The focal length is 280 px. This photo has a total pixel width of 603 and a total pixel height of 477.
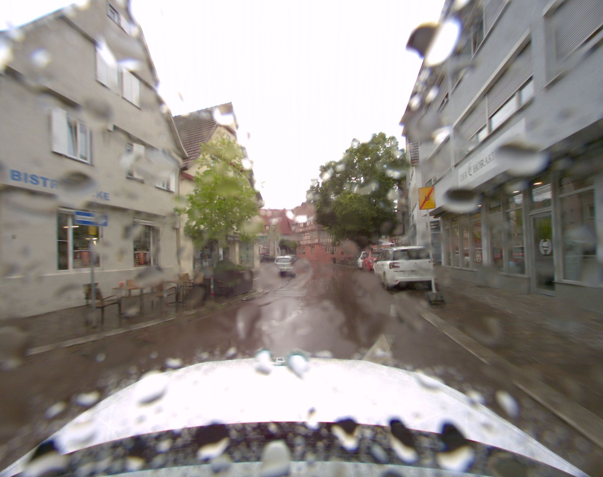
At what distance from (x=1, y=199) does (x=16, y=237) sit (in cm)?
100

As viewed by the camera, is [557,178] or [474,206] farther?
[474,206]

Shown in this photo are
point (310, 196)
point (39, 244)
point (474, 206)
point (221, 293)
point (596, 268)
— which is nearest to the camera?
point (596, 268)

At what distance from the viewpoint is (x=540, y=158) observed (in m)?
6.91

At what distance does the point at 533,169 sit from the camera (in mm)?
7482

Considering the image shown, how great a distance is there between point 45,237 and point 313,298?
327 inches

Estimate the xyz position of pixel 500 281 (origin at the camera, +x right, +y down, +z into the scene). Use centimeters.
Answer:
(658, 145, 990)

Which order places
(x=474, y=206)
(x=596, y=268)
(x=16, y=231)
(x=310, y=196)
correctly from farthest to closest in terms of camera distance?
(x=310, y=196), (x=474, y=206), (x=16, y=231), (x=596, y=268)

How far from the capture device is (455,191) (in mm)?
11147

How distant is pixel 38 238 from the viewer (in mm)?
7401

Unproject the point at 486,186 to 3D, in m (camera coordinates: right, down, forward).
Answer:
(5.81, -1.61, 9.52)

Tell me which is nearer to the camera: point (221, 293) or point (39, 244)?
point (39, 244)

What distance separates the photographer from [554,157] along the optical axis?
6.85 m

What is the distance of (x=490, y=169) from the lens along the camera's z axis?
27.4ft

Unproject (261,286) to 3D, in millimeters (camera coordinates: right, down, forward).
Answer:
(-2013, 2345, 13461)

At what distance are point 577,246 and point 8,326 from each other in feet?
47.6

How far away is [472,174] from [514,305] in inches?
173

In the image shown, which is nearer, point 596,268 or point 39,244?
point 596,268

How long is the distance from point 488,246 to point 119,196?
13712 millimetres

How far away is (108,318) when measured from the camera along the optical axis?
9276 millimetres

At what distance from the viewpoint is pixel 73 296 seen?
822 cm

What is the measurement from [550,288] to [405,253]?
3.52 metres

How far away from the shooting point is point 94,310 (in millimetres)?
8820
